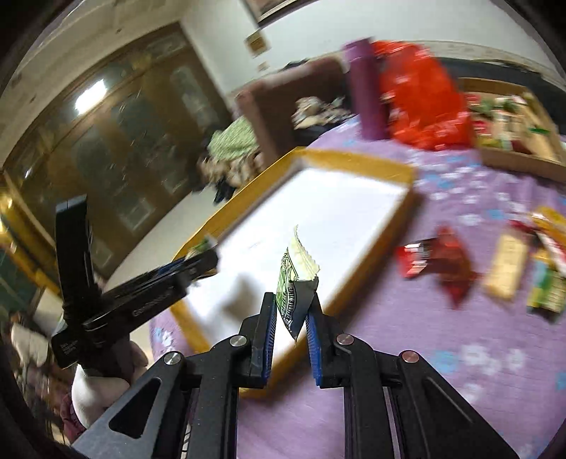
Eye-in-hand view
Measured from the camera, point [240, 312] is 23.3 centimetres away.
The extra depth of point [350, 171] over point [256, 304] is 8.2 centimetres.
Straight-line distance, point [350, 171] to point [240, 312]: 25.5 centimetres.
